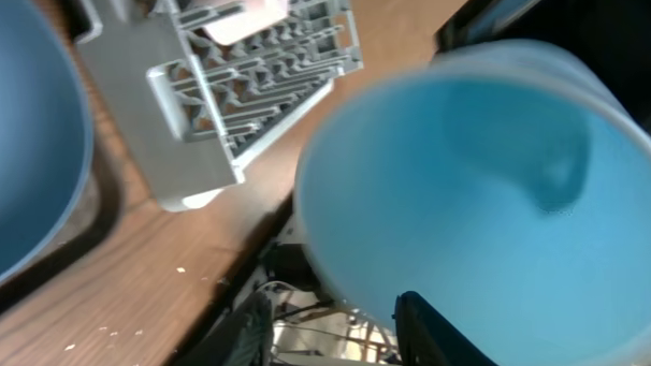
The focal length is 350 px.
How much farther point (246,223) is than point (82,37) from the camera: 20 cm.
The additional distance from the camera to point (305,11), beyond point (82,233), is 40 cm.
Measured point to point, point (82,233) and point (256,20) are 27 cm apart.
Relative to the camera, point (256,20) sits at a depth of 38 cm.
